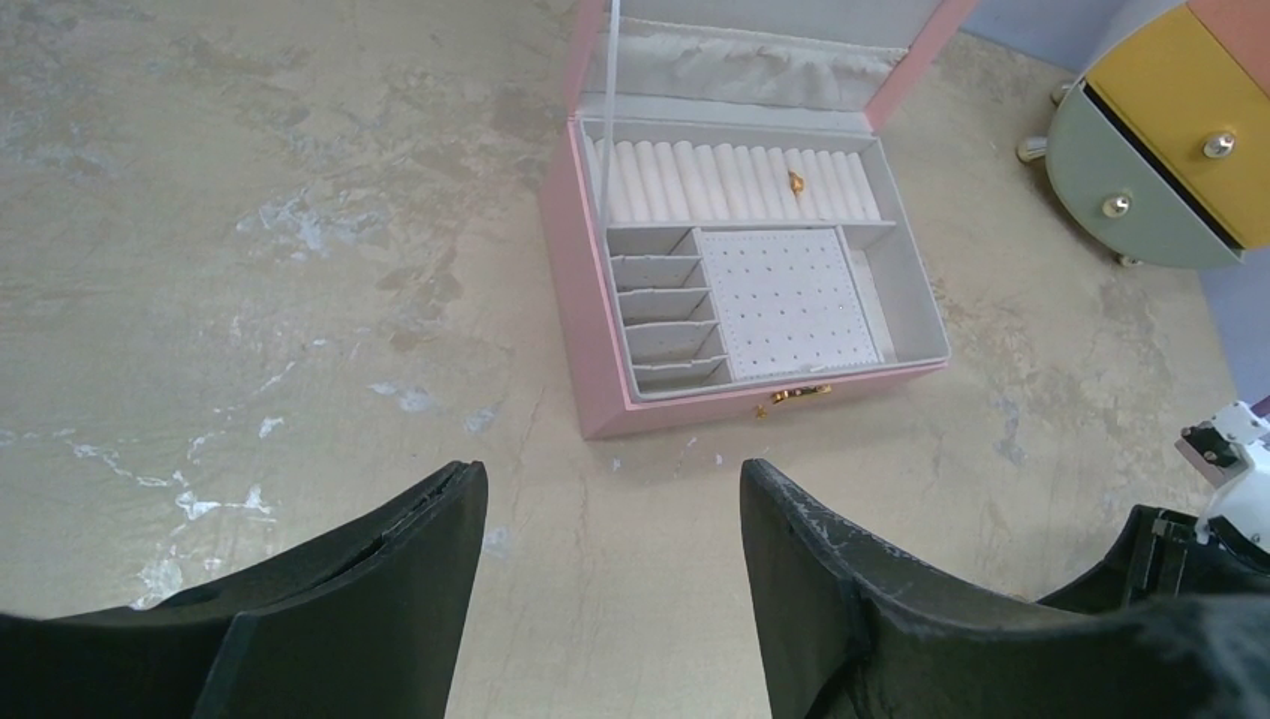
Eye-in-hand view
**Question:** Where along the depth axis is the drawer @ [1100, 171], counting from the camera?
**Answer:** ~58.1 cm

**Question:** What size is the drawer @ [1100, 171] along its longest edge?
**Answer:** ~18.3 cm

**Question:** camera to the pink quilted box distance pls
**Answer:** ~37.6 cm

